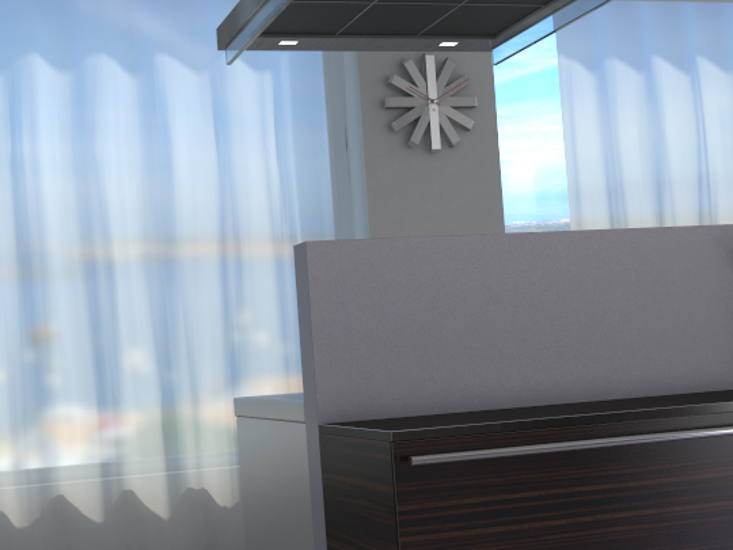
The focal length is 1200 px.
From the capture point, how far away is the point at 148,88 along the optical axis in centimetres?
582

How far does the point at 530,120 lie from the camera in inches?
267

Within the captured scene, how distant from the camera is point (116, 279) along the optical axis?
5729 millimetres

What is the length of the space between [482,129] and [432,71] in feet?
1.35

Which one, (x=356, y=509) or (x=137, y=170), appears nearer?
(x=356, y=509)

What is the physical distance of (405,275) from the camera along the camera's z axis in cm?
303

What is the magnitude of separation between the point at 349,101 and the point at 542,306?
3.33 metres

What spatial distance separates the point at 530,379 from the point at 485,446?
0.61 meters

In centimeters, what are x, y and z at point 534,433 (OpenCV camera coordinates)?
(35, 34, 258)

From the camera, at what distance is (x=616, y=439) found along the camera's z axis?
2.60 m

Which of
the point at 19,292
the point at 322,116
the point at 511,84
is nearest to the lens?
the point at 19,292

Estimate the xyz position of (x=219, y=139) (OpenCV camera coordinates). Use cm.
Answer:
(-72, -66, 590)

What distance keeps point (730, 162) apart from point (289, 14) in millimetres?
4016

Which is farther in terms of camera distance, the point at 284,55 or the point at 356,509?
the point at 284,55

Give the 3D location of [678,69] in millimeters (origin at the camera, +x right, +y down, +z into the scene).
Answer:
(1705, -1123, 6884)

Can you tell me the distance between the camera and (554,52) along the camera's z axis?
22.6ft

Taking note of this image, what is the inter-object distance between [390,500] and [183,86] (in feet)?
12.5

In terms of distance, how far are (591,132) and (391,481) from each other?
177 inches

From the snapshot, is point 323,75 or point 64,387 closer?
point 64,387

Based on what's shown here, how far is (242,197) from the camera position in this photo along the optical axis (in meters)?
5.98

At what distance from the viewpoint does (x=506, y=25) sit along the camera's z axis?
13.0 feet

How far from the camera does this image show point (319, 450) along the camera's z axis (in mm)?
2908

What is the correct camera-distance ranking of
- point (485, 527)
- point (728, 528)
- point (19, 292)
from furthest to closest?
point (19, 292) → point (728, 528) → point (485, 527)
